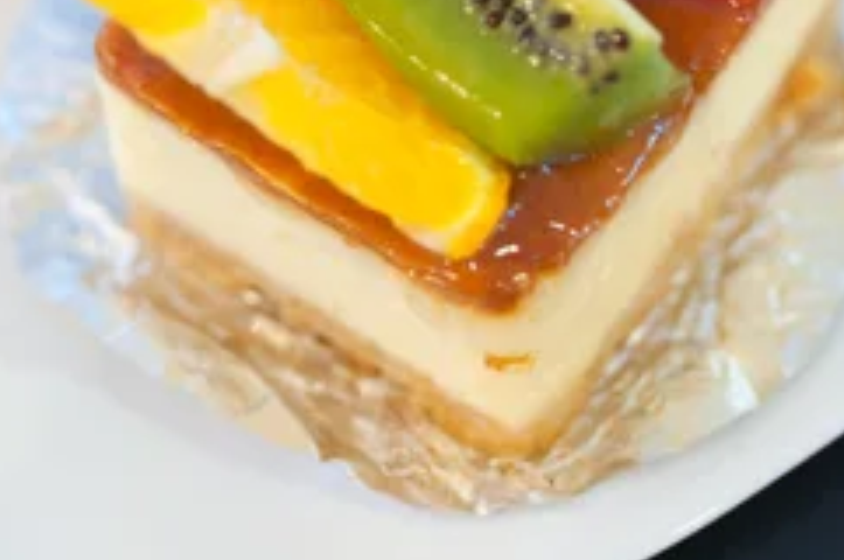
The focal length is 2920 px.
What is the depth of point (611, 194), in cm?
31.3
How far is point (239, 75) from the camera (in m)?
0.319
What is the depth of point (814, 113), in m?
0.359
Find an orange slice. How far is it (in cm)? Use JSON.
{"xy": [239, 8], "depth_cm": 31.6}
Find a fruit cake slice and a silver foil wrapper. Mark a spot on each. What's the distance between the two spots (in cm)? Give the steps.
Fruit cake slice: at (457, 8), depth ≈ 30.7 cm
Silver foil wrapper: at (369, 414), depth ≈ 33.8 cm
Offset across the image ≈ 4.8 cm
Depth offset = 33.8 − 30.7 = 3.1 cm
Distance = √(offset across the image² + depth offset²) = √(4.8² + 3.1²) = 5.7 cm
